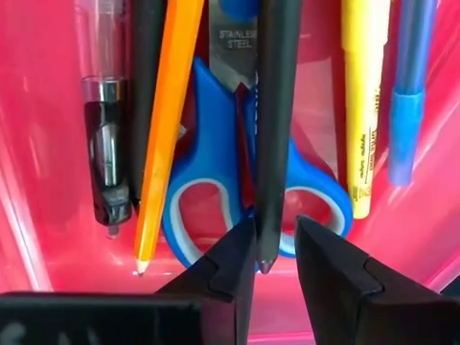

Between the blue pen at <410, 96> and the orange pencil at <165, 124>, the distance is 3 inches.
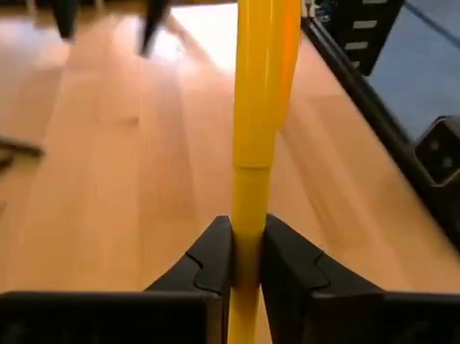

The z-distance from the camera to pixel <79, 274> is 8 inches.
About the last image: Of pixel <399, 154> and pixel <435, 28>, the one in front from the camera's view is pixel <399, 154>.
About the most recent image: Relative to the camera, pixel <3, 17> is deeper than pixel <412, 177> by 6 inches.
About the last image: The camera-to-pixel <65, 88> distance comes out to 14 inches.
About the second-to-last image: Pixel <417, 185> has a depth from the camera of 5 inches.
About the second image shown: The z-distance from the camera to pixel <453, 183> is 10 inches.
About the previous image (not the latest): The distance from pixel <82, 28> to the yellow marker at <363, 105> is 3 inches.
